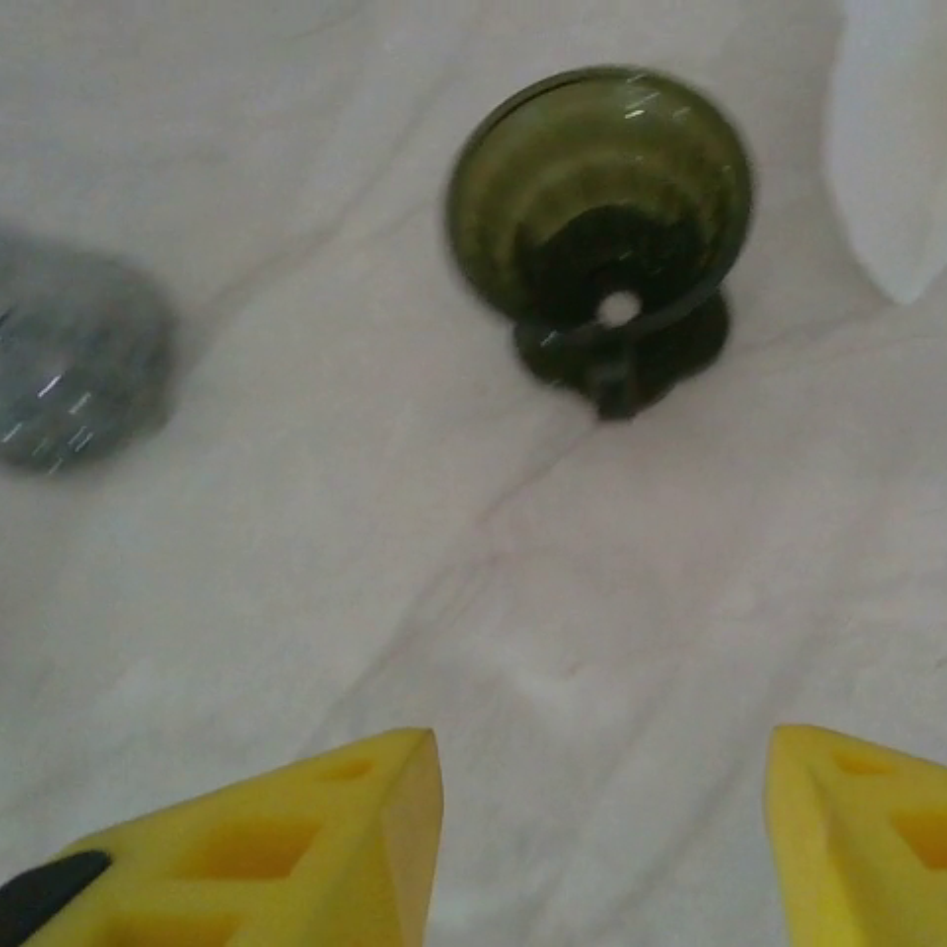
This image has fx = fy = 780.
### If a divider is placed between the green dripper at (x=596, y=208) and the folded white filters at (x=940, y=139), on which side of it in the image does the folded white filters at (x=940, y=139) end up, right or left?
Right.

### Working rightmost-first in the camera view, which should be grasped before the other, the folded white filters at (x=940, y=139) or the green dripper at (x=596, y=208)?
The folded white filters.

